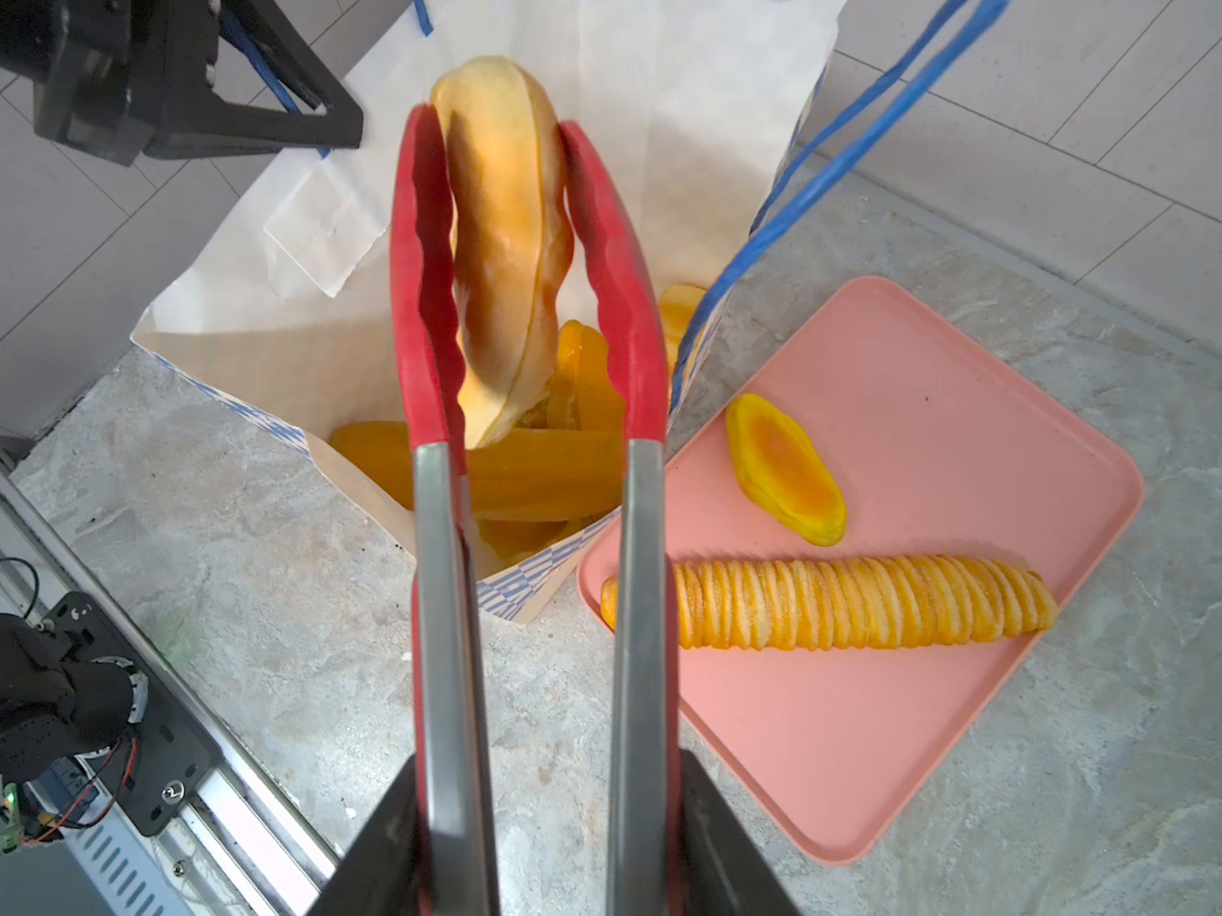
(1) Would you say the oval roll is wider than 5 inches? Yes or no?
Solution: no
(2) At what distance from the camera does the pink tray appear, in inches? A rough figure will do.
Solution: 15 inches
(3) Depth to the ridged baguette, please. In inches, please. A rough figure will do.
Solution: 15 inches
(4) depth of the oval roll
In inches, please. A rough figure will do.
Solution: 16 inches
